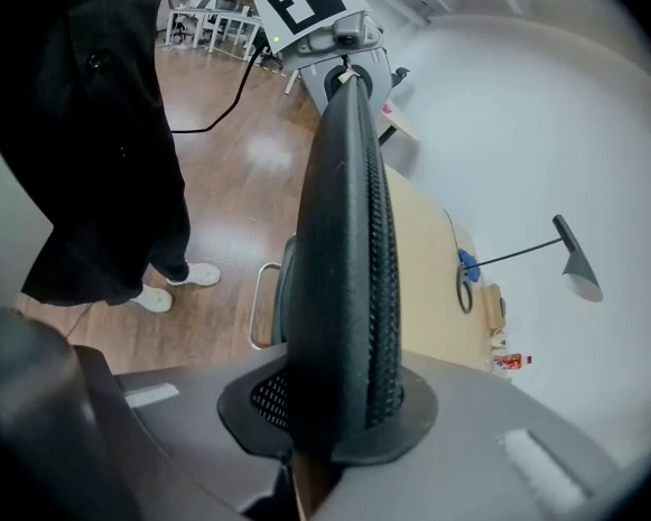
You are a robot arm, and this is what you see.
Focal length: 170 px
Checking: how far is the surface at column 254, row 132 from my camera right now (cm)?
Answer: I'd estimate 126.2 cm.
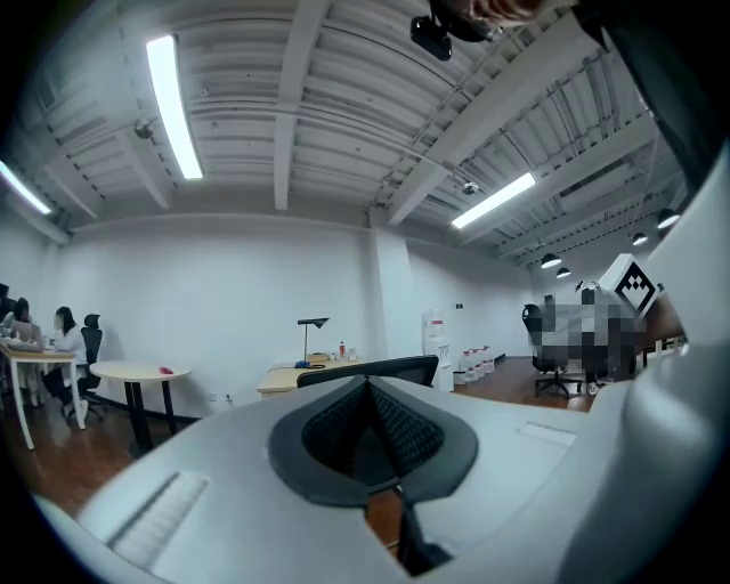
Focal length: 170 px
Checking: how far is the surface at column 288, row 289 from my camera right now (cm)?
Answer: I'd estimate 203.6 cm.
